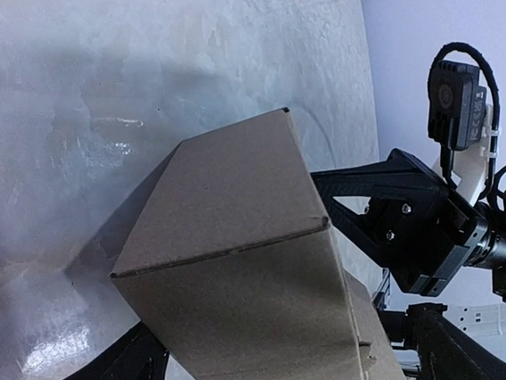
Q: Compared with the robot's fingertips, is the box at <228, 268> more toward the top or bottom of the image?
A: top
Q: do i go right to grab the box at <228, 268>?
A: no
